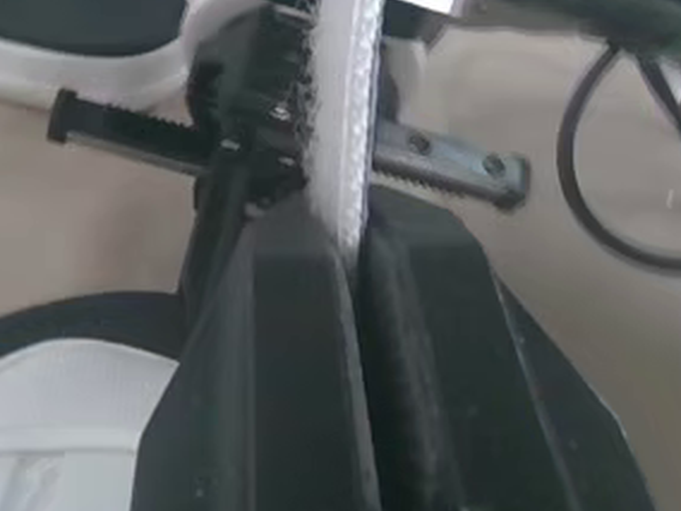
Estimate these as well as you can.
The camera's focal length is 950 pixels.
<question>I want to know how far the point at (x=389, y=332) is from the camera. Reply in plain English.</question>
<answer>The camera is separated from the point at (x=389, y=332) by 2.8 inches.</answer>
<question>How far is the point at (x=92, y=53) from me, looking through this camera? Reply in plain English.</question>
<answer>The camera is separated from the point at (x=92, y=53) by 12.3 inches.</answer>
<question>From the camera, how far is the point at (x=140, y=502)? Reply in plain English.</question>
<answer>From the lens, the point at (x=140, y=502) is about 2.4 inches away.</answer>
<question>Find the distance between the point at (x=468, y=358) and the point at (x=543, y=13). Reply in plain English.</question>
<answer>Going straight from the point at (x=468, y=358) to the point at (x=543, y=13) covers 6.2 inches.</answer>
